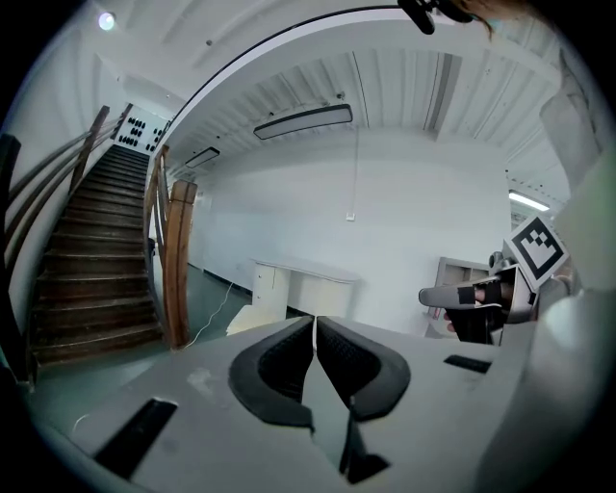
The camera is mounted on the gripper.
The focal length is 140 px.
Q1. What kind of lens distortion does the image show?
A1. Strong fisheye distortion

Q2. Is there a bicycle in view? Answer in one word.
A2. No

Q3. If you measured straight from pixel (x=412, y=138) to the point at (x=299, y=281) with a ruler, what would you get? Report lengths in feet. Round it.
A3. roughly 7 feet

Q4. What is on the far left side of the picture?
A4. It is a dark wooden staircase with railings.

